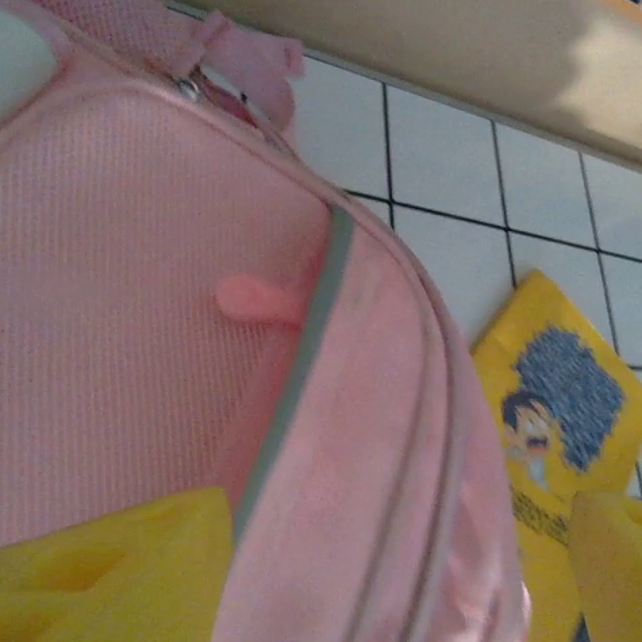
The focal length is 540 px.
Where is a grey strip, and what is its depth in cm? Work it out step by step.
Location: (342, 222)
Opposite edges: (249, 520), (346, 213)
Size in the image = sqrt((346 - 249)^2 + (520 - 213)^2) = 322 px
True size ≈ 9.7 cm
Distance = focal length * true size / size in the image = 540 * 9.7 / 322 = 16.3 cm
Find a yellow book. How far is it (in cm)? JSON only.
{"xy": [573, 411], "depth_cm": 36.1}
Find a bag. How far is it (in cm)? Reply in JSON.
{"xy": [192, 316], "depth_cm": 15.4}
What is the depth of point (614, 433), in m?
0.371
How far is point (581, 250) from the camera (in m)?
0.440
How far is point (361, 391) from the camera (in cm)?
16.4
